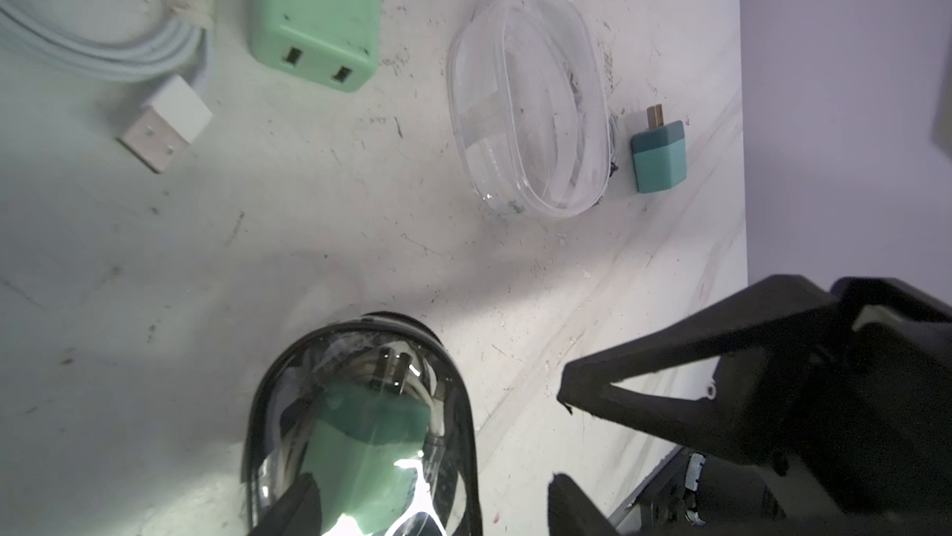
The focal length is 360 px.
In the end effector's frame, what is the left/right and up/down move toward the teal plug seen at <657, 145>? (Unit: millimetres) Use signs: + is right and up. 171, 58
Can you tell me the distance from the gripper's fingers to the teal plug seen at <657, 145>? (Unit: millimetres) 297
